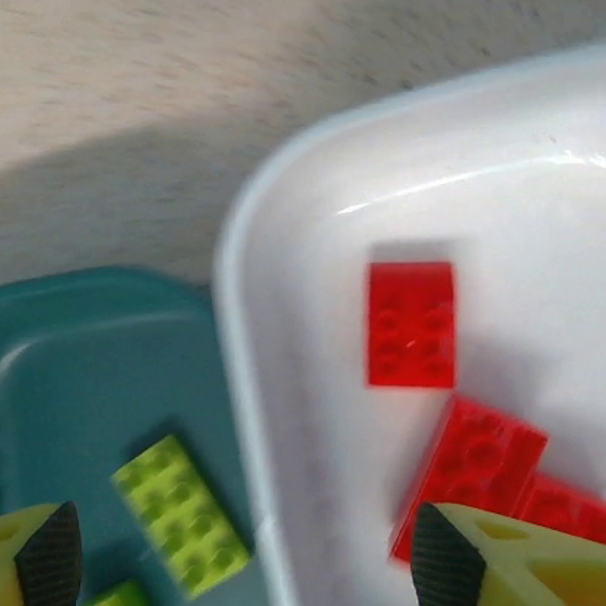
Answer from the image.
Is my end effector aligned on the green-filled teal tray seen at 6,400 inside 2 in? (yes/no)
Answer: no
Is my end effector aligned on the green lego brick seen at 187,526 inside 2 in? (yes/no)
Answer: no
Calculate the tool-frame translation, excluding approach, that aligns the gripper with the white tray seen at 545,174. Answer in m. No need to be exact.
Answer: right by 0.11 m, then up by 0.03 m
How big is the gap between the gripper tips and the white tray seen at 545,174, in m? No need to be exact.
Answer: about 0.18 m
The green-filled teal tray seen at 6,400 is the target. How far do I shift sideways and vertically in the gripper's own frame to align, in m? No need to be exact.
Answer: left by 0.12 m, then down by 0.09 m
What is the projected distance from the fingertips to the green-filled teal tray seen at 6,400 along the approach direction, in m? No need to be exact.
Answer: about 0.16 m
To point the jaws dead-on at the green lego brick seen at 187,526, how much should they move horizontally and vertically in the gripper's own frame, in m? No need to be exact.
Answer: left by 0.02 m, then down by 0.12 m
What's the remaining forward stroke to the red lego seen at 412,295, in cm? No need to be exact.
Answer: about 12 cm
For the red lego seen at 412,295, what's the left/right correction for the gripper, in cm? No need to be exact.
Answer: right by 6 cm
